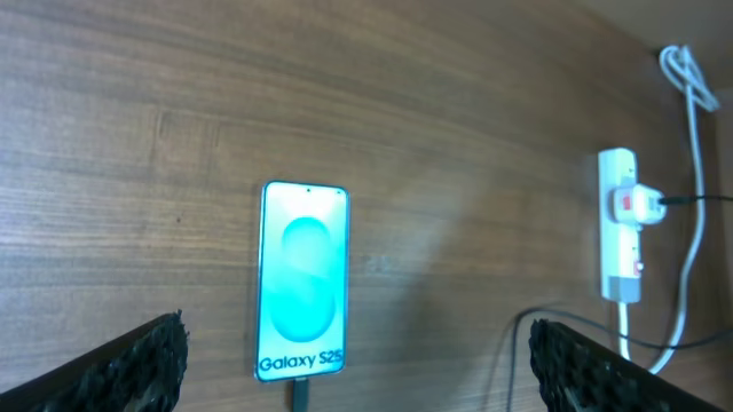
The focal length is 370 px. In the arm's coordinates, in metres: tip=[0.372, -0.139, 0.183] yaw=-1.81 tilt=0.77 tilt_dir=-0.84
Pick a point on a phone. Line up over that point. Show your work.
Phone: at (304, 221)
Where the gripper would land: (235, 290)
Error right in the image ≈ 0.046 m
Error up in the image ≈ 0.051 m
Image right, in the arm's axes = (cos(yaw), sin(yaw)) = (cos(-1.81), sin(-1.81)) = (-0.237, -0.972)
Image up, in the arm's axes = (-sin(yaw), cos(yaw)) = (0.972, -0.237)
Move = error right × image right + error up × image up = 0.046 × (-0.237, -0.972) + 0.051 × (0.972, -0.237) = (0.039, -0.057) m
Goal = tip + move = (0.372, -0.139) + (0.039, -0.057) = (0.411, -0.196) m
Length of the move = √(0.039² + (-0.057)²) = 0.069 m
Lined up before moving (within 0.02 m)? 0.069 ≥ 0.02, so no
